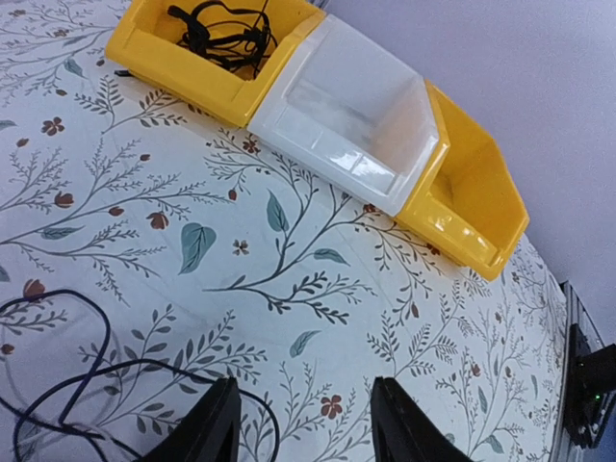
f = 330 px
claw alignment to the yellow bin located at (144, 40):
11.0 cm to the left; 12.3 cm up
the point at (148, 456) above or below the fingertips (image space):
below
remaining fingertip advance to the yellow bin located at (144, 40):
15.5 cm
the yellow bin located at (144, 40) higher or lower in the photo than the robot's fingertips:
higher
